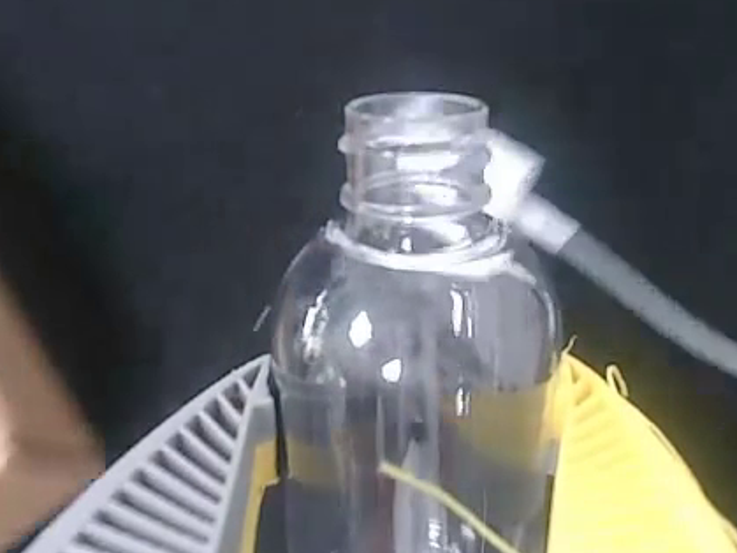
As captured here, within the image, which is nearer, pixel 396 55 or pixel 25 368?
pixel 25 368

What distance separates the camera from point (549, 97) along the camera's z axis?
235 mm

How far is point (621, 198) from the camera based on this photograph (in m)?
0.224

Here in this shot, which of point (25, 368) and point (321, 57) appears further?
point (321, 57)

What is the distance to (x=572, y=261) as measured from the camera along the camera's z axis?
0.220 metres

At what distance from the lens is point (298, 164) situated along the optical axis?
0.777 feet

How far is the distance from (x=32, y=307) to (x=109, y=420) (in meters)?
0.041

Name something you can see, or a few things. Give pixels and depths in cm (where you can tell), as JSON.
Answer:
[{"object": "clear bottle", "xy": [412, 372]}, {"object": "thin grey tube", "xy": [699, 344], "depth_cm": 21.1}]

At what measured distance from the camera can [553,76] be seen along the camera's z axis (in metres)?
0.237

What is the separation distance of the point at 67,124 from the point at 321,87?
3.09 inches

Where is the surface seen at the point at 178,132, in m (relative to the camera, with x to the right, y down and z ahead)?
(-0.057, -0.043, 0.244)

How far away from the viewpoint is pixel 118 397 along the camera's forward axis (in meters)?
0.222

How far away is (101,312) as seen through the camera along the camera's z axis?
230mm

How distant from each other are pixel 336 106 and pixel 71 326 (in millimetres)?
99

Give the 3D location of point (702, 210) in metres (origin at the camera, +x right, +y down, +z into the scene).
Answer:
(0.093, -0.018, 0.221)

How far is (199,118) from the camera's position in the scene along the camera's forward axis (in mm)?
245

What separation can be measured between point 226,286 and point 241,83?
0.211 feet
